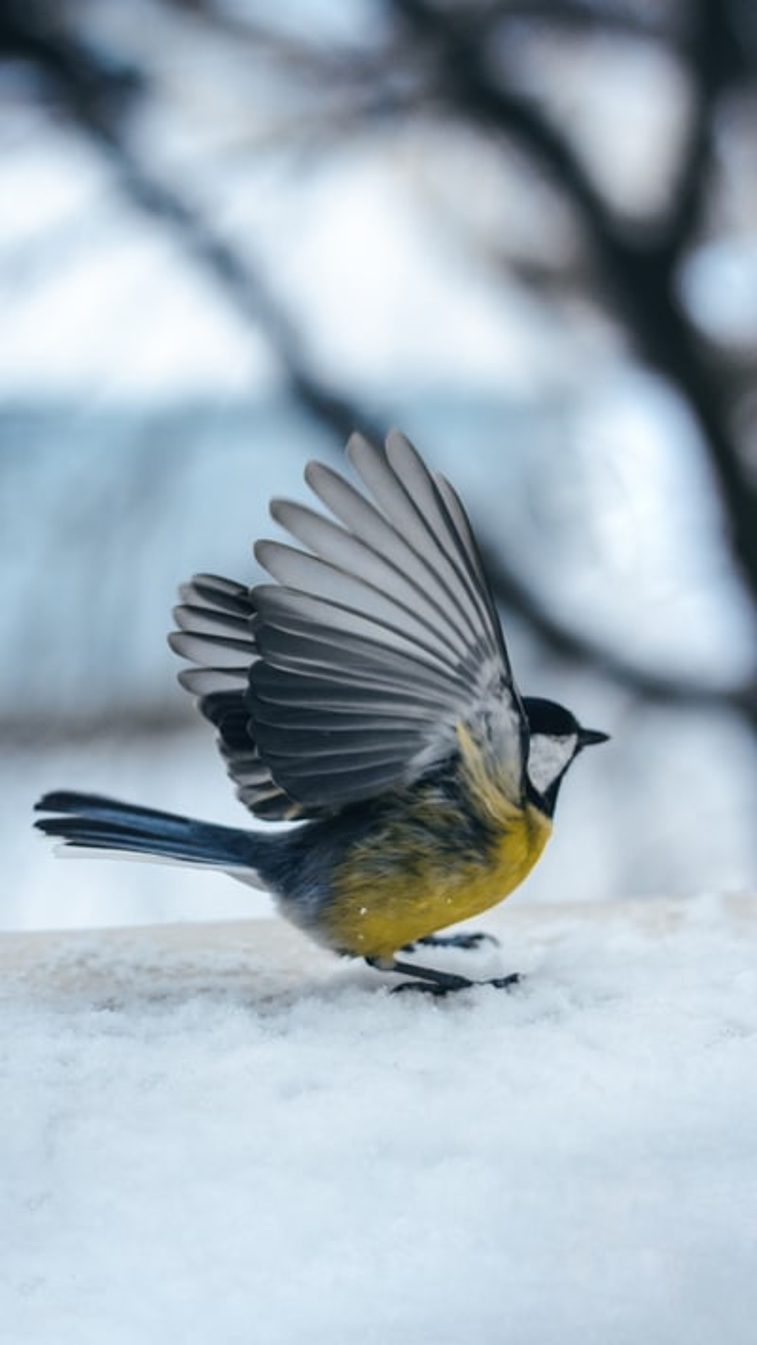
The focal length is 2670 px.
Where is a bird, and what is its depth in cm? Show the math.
Pixel: (360, 725)
Edges: (360, 436), (360, 958)
Size in the image = 958 - 436 = 522 px
Actual size ≈ 12.2 cm
Distance from the camera = focal length · actual size / size in the image = 2670 · 12.2 / 522 = 62.4 cm
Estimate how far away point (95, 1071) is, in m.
0.59
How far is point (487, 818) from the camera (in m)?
0.64
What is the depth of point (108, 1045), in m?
0.61
